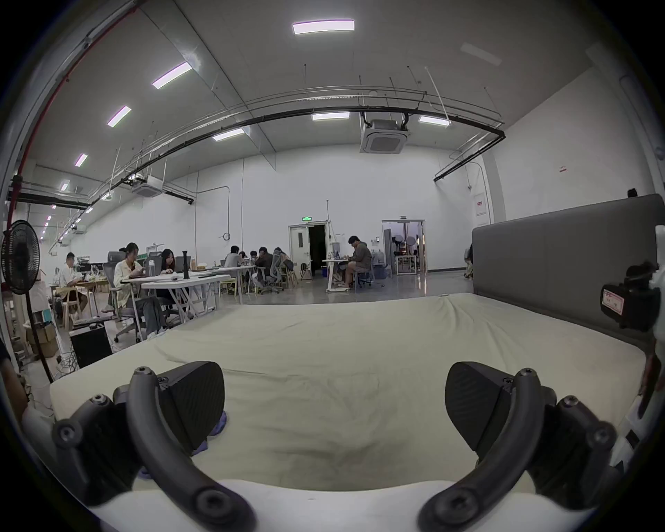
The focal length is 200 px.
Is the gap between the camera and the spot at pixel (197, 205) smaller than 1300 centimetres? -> yes
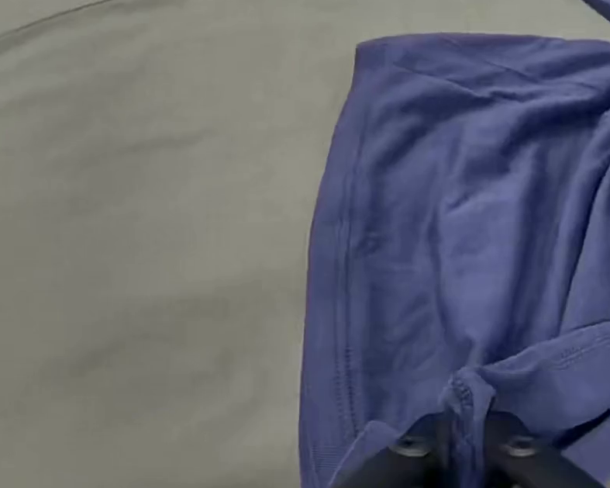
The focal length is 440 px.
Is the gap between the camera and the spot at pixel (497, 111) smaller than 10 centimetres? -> no
